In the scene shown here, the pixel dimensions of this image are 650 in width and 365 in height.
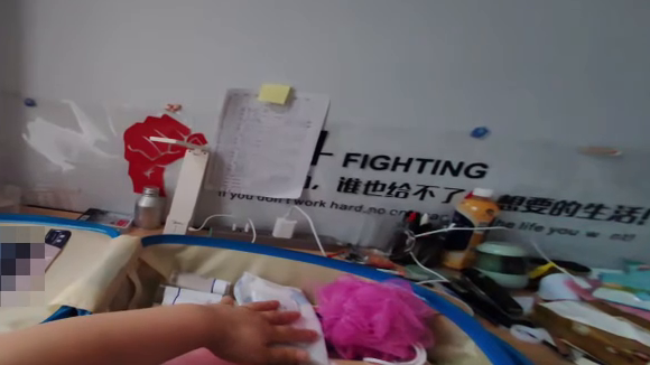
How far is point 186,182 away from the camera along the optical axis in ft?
2.50

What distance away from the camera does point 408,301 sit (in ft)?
1.54

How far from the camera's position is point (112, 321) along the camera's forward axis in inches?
8.99

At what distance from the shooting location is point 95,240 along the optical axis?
0.47 metres

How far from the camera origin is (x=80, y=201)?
2.526ft

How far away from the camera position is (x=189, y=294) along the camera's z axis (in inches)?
18.09

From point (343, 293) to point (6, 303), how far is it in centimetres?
54.1

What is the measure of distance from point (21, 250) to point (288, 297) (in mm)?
462

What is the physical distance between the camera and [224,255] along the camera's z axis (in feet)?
1.82

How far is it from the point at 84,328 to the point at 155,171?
0.64m

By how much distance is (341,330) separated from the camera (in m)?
0.44

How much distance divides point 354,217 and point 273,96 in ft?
1.37

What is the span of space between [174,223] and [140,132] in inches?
11.45

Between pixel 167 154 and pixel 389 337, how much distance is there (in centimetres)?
59.6

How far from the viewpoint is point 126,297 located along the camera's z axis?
0.39 meters

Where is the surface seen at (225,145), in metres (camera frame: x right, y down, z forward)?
(-0.208, -0.113, 0.796)

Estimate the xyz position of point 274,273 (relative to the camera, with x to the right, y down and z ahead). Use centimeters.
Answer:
(-7.1, 18.6, 56.4)

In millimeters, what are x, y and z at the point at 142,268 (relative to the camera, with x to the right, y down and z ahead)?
(-247, 170, 464)
